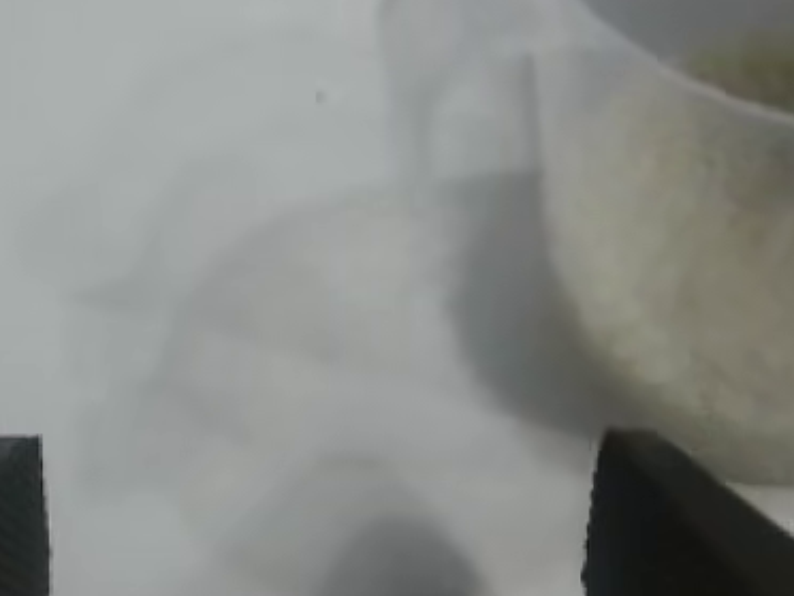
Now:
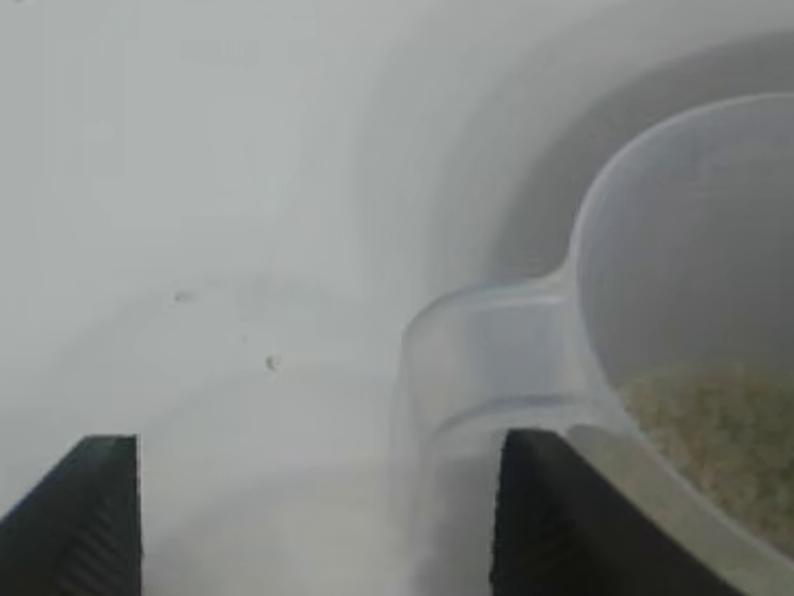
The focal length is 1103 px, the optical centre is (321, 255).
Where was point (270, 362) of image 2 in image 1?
[301, 100]
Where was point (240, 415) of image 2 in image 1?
[273, 148]
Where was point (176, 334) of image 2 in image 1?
[212, 82]
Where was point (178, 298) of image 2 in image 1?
[213, 50]
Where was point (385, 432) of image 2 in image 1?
[412, 153]
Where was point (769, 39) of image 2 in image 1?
out of view
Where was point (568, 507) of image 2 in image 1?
on the gripper
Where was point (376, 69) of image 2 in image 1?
out of view
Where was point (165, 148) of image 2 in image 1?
out of view
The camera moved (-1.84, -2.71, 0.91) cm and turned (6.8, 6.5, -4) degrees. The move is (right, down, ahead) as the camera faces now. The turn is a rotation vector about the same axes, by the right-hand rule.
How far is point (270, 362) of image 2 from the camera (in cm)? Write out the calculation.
In image 1: (301, 100)
Lens distortion: small
Without the rotation = (301, 100) rotated by (-6.8, -6.5, 4) degrees = (182, 226)
Disparity in y = 226 − 362 = -136 px
Pixels from centre = 226 − 255 = -29 px
Depth = (focal length × move down − pixels from centre × move ahead) ÷ disparity = (1103 × (-2.71) − (-29) × 0.91) ÷ (-136) = (-2989.13 − (-26.39)) ÷ (-136) = -2962.74 ÷ (-136) = 21.8 cm
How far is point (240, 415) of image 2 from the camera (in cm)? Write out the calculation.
In image 1: (273, 148)
Lens distortion: small
Without the rotation = (273, 148) rotated by (-6.8, -6.5, 4) degrees = (150, 271)
Disparity in y = 271 − 415 = -144 px
Pixels from centre = 271 − 255 = 16 px
Depth = (focal length × move down − pixels from centre × move ahead) ÷ disparity = (1103 × (-2.71) − 16 × 0.91) ÷ (-144) = (-2989.13 − 14.56) ÷ (-144) = -3003.69 ÷ (-144) = 20.9 cm
